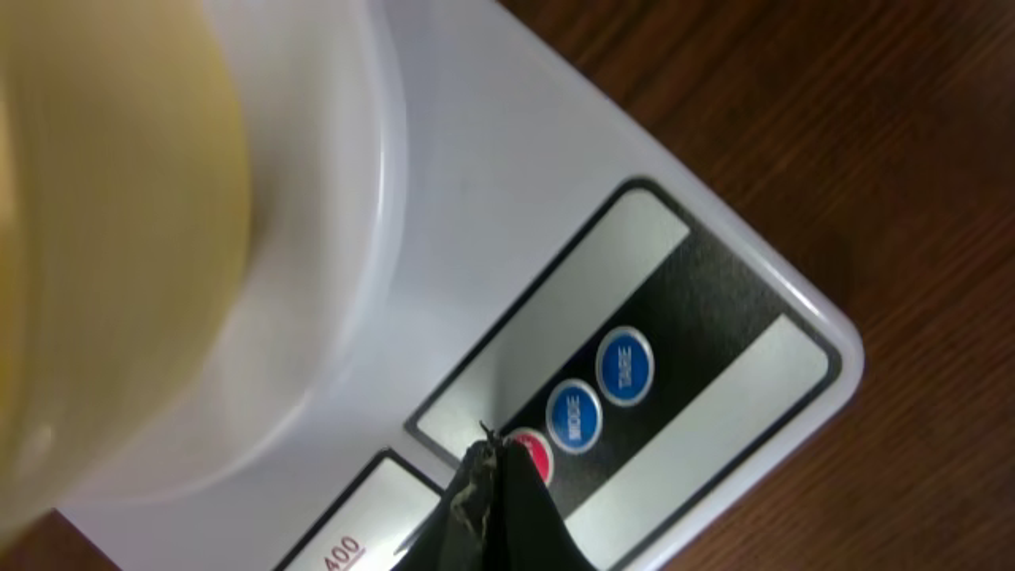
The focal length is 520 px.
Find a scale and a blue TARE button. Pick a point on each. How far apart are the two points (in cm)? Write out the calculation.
Scale: at (593, 319), depth ≈ 9.8 cm
Blue TARE button: at (573, 406), depth ≈ 10.2 cm
Offset in the image plane ≈ 1.8 cm
Depth offset = 10.2 - 9.8 = 0.4 cm
Total distance = √(offset in the image plane² + depth offset²) = √(1.8² + 0.4²) = 1.8 cm
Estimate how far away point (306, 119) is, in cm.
8.4
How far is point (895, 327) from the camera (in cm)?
10.9
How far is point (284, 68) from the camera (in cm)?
8.2
